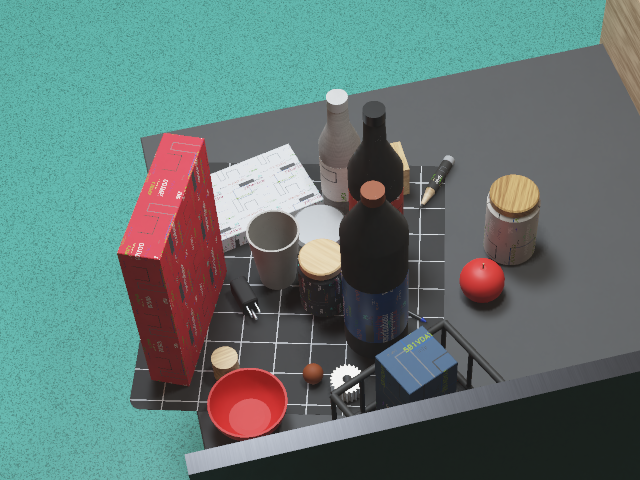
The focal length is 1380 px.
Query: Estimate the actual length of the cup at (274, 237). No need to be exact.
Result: 0.1 m
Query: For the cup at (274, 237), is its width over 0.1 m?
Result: no
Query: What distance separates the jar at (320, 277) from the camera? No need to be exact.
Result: 1.9 m
